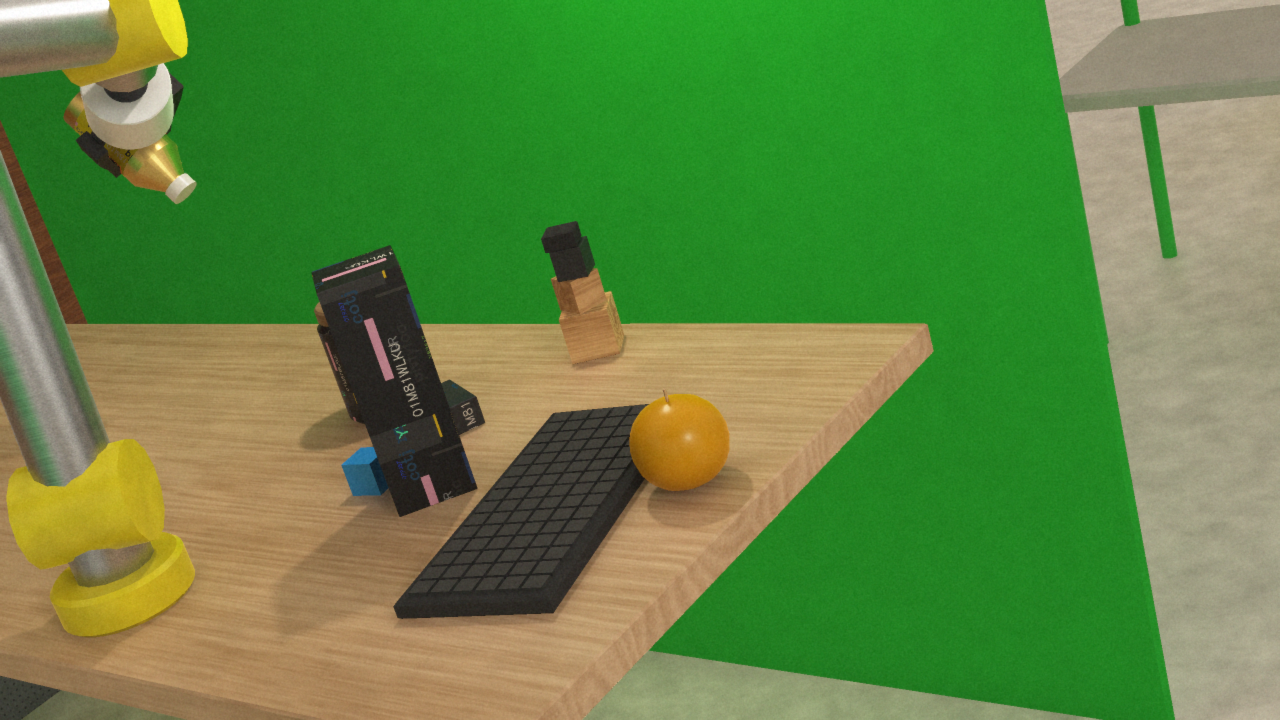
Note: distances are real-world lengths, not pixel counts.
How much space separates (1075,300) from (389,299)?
76.7 centimetres

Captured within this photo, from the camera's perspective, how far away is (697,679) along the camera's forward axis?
225.8 centimetres

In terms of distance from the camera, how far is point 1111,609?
186.5cm

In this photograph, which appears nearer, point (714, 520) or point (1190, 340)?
point (714, 520)

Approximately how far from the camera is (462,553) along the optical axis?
1233 mm

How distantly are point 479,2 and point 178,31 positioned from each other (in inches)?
24.18

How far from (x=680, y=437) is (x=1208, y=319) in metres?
1.889

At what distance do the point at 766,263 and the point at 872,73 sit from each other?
0.287 meters

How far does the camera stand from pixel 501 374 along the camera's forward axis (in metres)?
1.605

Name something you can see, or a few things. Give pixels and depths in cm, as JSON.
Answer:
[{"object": "keyboard", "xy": [534, 522], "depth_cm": 125.1}, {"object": "cube", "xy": [573, 261], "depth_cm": 154.2}]

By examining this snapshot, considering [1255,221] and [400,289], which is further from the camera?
[1255,221]

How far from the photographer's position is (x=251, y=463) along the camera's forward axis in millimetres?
1569

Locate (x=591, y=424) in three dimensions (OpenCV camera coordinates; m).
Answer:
(-0.041, 0.055, 1.389)

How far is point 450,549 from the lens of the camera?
4.083 feet

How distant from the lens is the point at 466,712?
1.061m

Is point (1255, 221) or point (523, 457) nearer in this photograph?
point (523, 457)

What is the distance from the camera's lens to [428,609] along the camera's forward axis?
1.185 meters

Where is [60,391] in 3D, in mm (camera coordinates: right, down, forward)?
(-450, 24, 1276)
